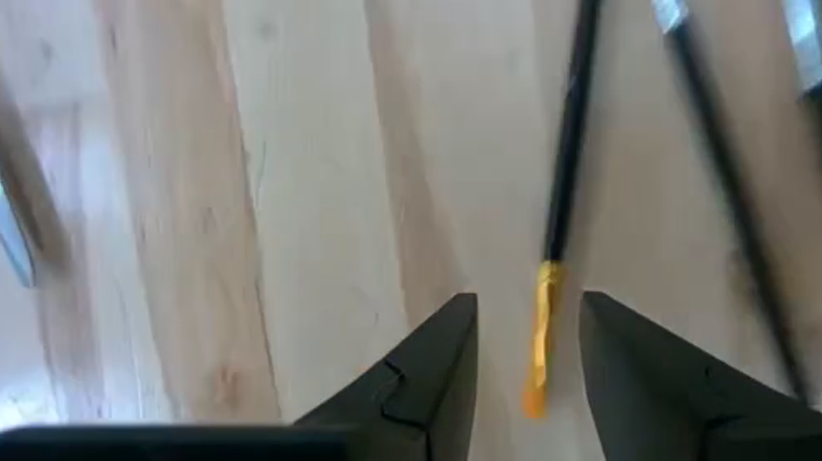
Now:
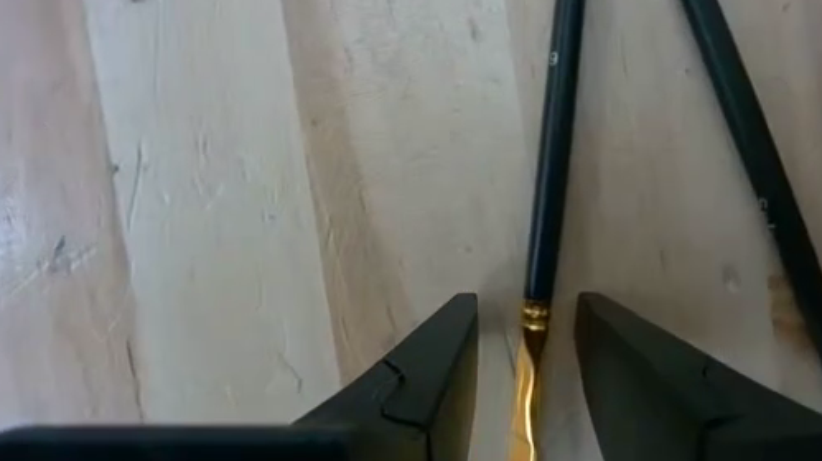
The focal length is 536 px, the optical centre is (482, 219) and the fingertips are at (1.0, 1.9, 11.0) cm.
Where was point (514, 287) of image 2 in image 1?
[535, 249]
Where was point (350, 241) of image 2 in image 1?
[415, 215]
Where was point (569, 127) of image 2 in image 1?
[579, 140]
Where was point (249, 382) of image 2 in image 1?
[342, 315]
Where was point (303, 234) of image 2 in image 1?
[381, 209]
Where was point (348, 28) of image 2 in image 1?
[417, 57]
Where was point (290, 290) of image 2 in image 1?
[371, 250]
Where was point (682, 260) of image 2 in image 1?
[662, 239]
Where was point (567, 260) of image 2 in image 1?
[575, 232]
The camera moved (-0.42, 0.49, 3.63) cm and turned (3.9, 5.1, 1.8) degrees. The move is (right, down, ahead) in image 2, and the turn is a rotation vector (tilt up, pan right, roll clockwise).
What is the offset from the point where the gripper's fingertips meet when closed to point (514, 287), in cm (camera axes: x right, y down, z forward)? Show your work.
In image 1: (535, 249)
Lens distortion: small
Without the rotation = (535, 249) rotated by (-3.9, -5.1, -1.8) degrees = (489, 285)
Shift in x = 489 − 514 = -25 px
Pixels from centre = 489 − 482 = 7 px
Depth = (focal length × move right − pixels from centre × move ahead) ÷ shift = (536 × (-0.42) − 7 × 3.63) ÷ (-25) = (-225.12 − 25.41) ÷ (-25) = -250.53 ÷ (-25) = 10.0 cm
Right of the camera = (x − centre x) × depth ÷ focal length = (514 − 482) × 10.0 ÷ 536 = 0.6 cm
Down from the camera = (y − centre y) × depth ÷ focal length = (287 − 219) × 10.0 ÷ 536 = 1.3 cm
From the fingertips = (right, down, depth) − fingertips = (0.6, 1.3, 10.0) − (1.0, 1.9, 11.0) = (-0.4, -0.6, -1.0) cm
Between the fingers? yes
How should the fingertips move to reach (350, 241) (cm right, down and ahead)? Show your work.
In image 1: (415, 215)
Lens distortion: small, but the parallax is too slight for a reliable depth
Estimated depth ≈ 10.8 cm
Right of the camera = (x − centre x) × depth ÷ focal length = (350 − 482) × 10.8 ÷ 536 = -2.7 cm
Down from the camera = (y − centre y) × depth ÷ focal length = (241 − 219) × 10.8 ÷ 536 = 0.4 cm
From the fingertips = (right, down, depth) − fingertips = (-2.7, 0.4, 10.8) − (1.0, 1.9, 11.0) = (-3.7, -1.5, -0.2) cm
Between the fingers? maybe
